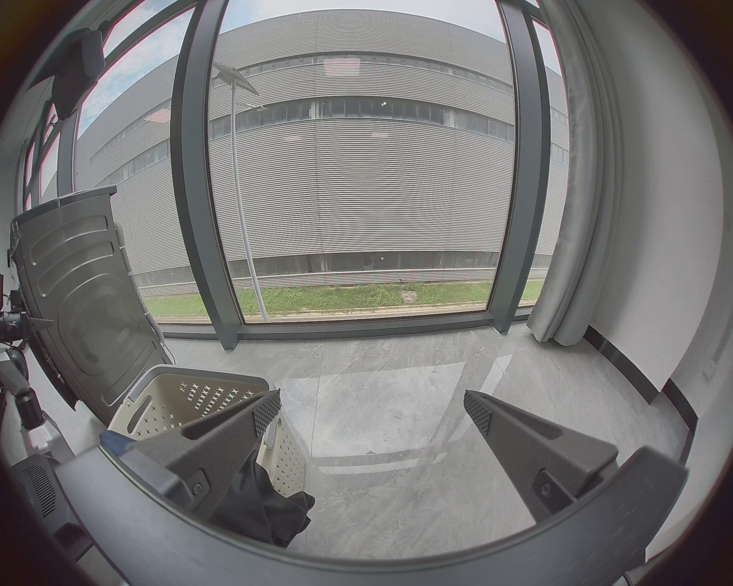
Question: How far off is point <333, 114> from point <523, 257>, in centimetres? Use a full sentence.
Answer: The actual distance between point <523, 257> and point <333, 114> is close to 103.9 centimetres.

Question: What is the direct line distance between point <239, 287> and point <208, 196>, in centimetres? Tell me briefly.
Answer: The Euclidean distance from point <239, 287> to point <208, 196> measures 45.7 centimetres.

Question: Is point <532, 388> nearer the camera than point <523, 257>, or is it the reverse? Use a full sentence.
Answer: The nearer to the camera, of point <532, 388> and point <523, 257>, is point <532, 388>.

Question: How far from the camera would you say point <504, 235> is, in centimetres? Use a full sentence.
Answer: From where the picture was taken, point <504, 235> is about 89.2 centimetres away.

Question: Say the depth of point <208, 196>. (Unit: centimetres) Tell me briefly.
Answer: Point <208, 196> is at a depth of 66.8 centimetres.

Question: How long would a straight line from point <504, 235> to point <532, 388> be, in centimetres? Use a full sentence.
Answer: Measured in 3D, the distance from point <504, 235> to point <532, 388> is 75.3 centimetres.

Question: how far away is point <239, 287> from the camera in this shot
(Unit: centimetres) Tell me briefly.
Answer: The picture puts point <239, 287> at a depth of 90.2 centimetres.

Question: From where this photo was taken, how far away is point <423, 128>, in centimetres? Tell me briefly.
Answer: The depth of point <423, 128> is 65.5 centimetres.

